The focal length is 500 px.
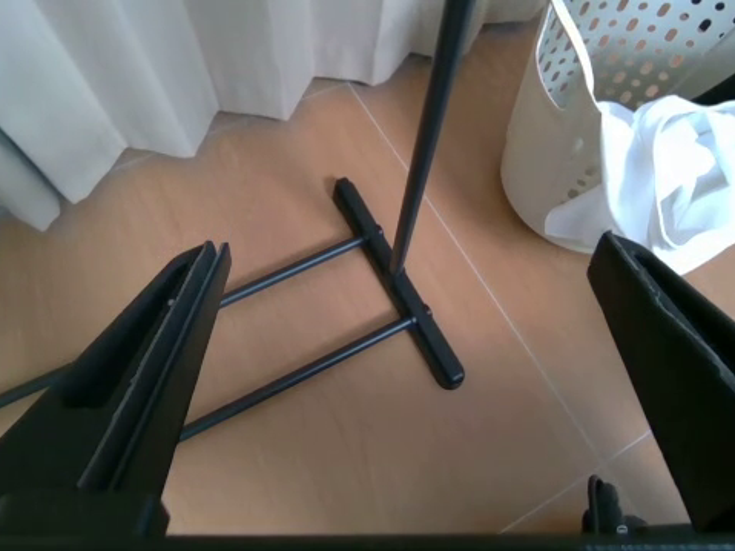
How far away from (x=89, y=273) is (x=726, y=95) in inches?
38.14

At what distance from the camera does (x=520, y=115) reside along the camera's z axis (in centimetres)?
76.3

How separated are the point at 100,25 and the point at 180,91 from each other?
0.163 meters

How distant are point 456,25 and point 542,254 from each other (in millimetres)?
577

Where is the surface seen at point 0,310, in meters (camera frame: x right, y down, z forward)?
(-0.574, 0.055, 0.783)

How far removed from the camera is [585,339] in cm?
82.0

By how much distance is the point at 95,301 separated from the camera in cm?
79.8

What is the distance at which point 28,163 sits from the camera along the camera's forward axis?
28.62 inches

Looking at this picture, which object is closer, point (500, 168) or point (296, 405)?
point (296, 405)

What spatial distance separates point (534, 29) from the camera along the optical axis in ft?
3.622

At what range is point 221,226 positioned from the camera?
2.841ft

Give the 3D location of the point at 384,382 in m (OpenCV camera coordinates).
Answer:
(0.026, 0.166, 0.773)

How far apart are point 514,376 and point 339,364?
277mm

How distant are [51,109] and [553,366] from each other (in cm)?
83.8

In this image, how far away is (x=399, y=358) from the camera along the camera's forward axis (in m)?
0.791

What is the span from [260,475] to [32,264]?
19.94 inches

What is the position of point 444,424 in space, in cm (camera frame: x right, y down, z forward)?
(11.5, 22.5, 75.4)

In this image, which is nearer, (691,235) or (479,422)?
(691,235)

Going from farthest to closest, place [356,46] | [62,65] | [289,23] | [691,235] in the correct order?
[356,46] > [289,23] > [62,65] > [691,235]

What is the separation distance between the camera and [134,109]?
2.548 ft

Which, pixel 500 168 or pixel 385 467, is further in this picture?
pixel 500 168

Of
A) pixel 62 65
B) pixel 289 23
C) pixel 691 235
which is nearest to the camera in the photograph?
pixel 691 235

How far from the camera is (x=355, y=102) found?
99.6 centimetres
